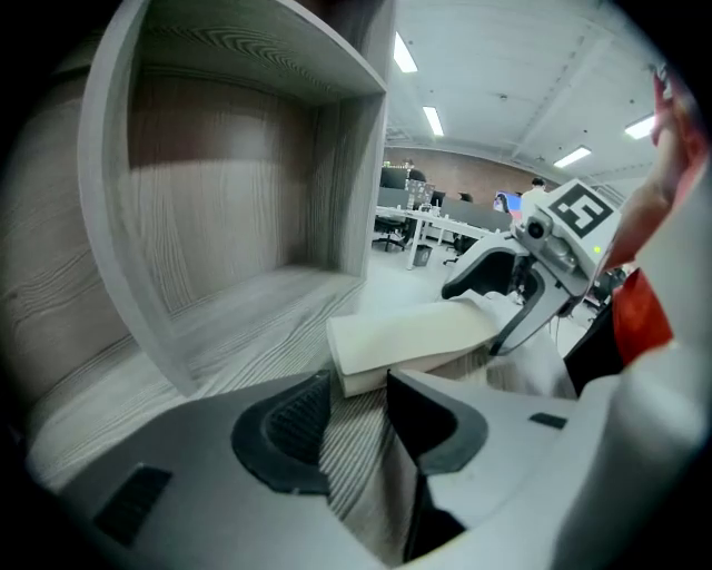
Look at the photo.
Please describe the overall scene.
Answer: A gripper with dark-padded jaws reaches towards a pale, cream-coloured object on a wood-grain surface beside an open shelf compartment. A second white gripper device bearing a black-and-white square marker is at the other end of the object, and part of a person in red is visible on the right. In the background is an office-like room with desks, chairs and ceiling lights.
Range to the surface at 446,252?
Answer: 358.5 centimetres
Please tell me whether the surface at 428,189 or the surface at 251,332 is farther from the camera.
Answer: The surface at 428,189
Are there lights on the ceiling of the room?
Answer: Yes, there are.
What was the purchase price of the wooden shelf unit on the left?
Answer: The photo does not show its price.
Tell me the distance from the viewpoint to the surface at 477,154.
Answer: 324.6 centimetres
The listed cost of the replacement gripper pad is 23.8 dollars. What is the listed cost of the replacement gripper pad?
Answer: 23.8 dollars.
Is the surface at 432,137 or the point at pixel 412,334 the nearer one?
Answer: The point at pixel 412,334
